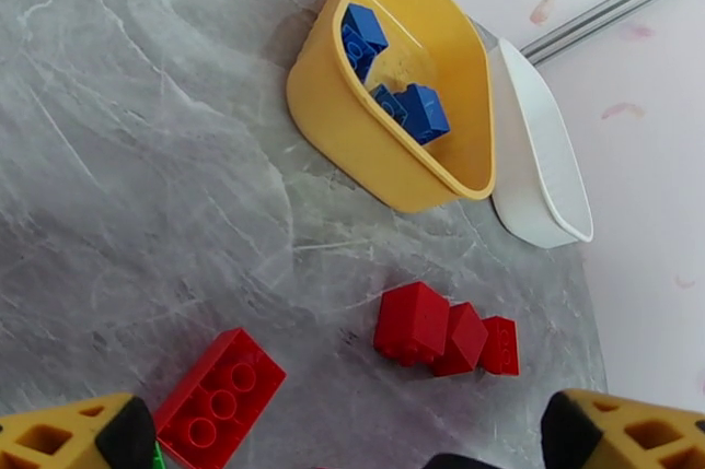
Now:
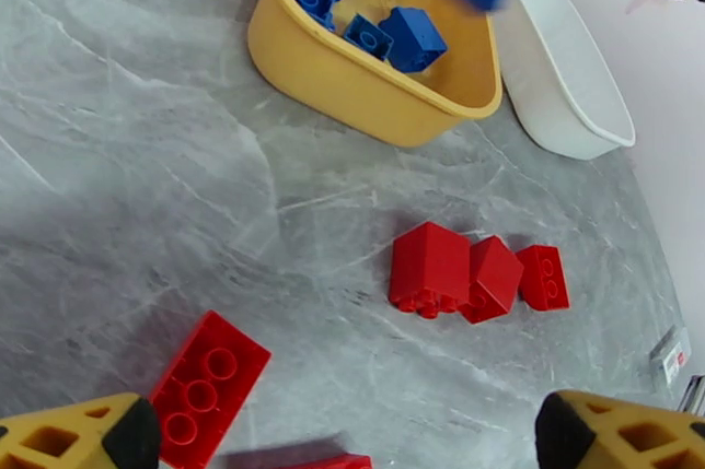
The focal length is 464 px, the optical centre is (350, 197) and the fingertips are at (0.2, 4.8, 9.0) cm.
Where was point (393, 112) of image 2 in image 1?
[404, 180]
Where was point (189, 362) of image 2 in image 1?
[217, 372]
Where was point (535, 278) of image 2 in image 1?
[494, 345]
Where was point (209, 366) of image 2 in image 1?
[233, 378]
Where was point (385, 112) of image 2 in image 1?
[397, 178]
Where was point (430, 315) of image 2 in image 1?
[406, 363]
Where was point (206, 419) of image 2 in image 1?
[224, 426]
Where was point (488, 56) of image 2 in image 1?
[487, 145]
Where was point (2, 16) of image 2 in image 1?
out of view
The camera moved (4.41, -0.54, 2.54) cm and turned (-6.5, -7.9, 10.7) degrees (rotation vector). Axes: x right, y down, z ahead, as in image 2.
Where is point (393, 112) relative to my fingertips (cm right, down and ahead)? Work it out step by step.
Same point in image 1: (404, 180)
Lens distortion: small
With the camera's turn undone = (404, 180) rotated by (6.5, 7.9, -10.7) degrees = (462, 110)
Disparity in x = 462 - 393 = 69 px
Pixels from centre = 462 - 350 = 112 px
Depth = (focal length * move right - pixels from centre * move ahead) / disparity = (464 * 4.41 - 112 * 2.54) / 69 = (2046.24 - 284.48) / 69 = 1761.76 / 69 = 25.5 cm
Right of the camera = (x - centre x) * depth / focal length = (393 - 350) * 25.5 / 464 = 2.4 cm
Down from the camera = (y - centre y) * depth / focal length = (112 - 197) * 25.5 / 464 = -4.7 cm
Offset = (right, down, depth) - fingertips = (2.4, -4.7, 25.5) - (0.2, 4.8, 9.0) = (2.2, -9.5, 16.5) cm
Between the fingers? no
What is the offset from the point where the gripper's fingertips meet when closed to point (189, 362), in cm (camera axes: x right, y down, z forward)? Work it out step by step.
Same point in image 1: (217, 372)
Lens distortion: small
With the camera's turn undone = (217, 372) rotated by (6.5, 7.9, -10.7) degrees = (315, 325)
Disparity in x = 315 - 189 = 126 px
Pixels from centre = 315 - 350 = -35 px
Depth = (focal length * move right - pixels from centre * move ahead) / disparity = (464 * 4.41 - (-35) * 2.54) / 126 = (2046.24 - (-88.9)) / 126 = 2135.14 / 126 = 16.9 cm
Right of the camera: about -6.5 cm
Down from the camera: about 6.7 cm
Offset = (right, down, depth) - fingertips = (-6.5, 6.7, 16.9) - (0.2, 4.8, 9.0) = (-6.7, 1.9, 7.9) cm
Between the fingers? no
